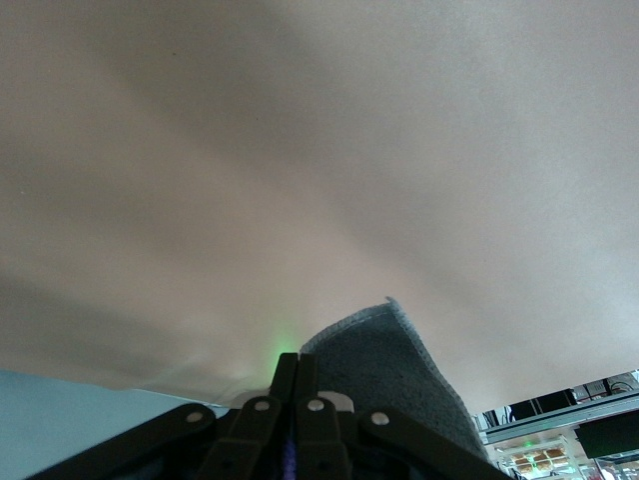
[request] At which pixel can you see the towel, and how far away, in m?
[reply] [390, 371], 0.167 metres
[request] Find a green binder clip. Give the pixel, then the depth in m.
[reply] no green binder clip in view
[request] Estimate the distance between the camera and the surface at [249, 356].
[reply] 0.705 metres
[request] Measure how far the surface at [312, 400] and the surface at [569, 150] are from each other.
[reply] 0.414 metres
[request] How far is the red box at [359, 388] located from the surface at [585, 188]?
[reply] not found
